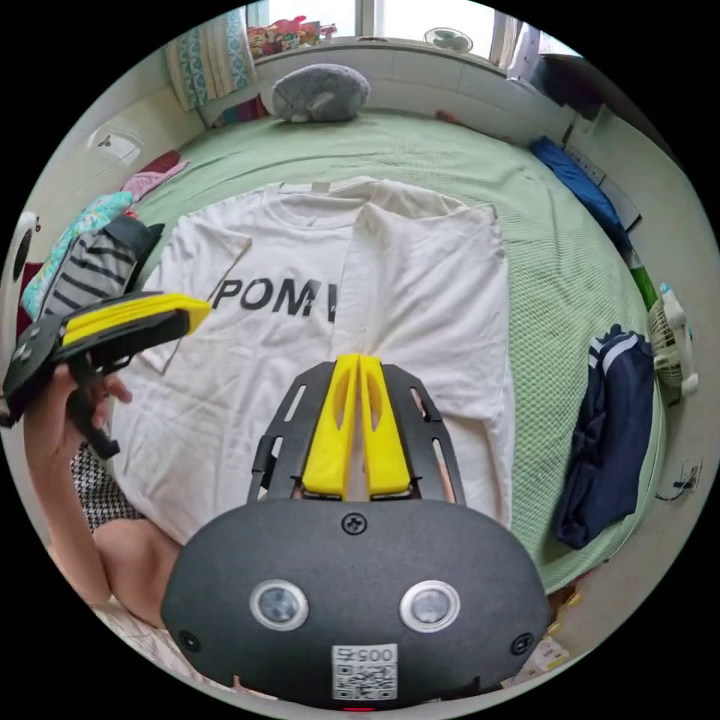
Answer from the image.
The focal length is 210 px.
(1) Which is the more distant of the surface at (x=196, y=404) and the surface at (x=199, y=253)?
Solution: The surface at (x=199, y=253)
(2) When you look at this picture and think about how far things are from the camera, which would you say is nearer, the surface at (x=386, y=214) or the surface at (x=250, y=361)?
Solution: The surface at (x=250, y=361)
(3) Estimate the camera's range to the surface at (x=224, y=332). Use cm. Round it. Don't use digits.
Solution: Twenty-four centimetres
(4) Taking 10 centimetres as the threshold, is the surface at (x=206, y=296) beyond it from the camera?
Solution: Yes
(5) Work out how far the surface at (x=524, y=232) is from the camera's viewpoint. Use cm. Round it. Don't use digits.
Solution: Twenty-eight centimetres
